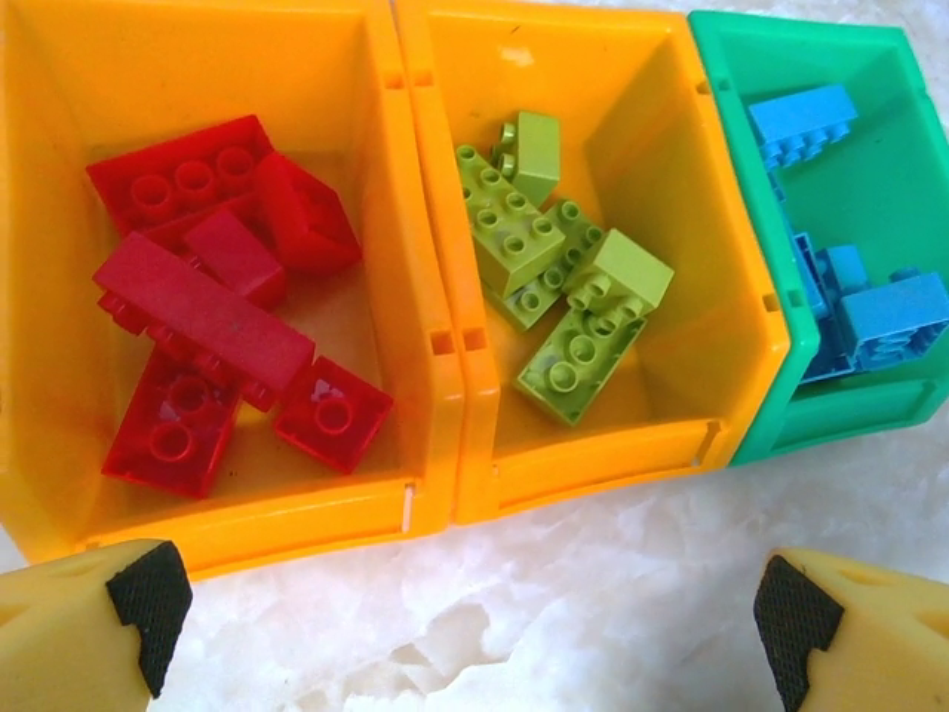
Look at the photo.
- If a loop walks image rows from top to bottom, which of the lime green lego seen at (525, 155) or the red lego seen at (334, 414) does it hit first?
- the lime green lego
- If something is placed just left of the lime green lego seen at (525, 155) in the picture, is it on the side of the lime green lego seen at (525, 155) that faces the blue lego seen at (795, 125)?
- no
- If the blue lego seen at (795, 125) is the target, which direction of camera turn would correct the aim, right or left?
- right
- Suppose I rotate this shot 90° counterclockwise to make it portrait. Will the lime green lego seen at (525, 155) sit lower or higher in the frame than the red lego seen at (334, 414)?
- higher
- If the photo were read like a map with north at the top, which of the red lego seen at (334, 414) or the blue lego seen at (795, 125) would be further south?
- the red lego
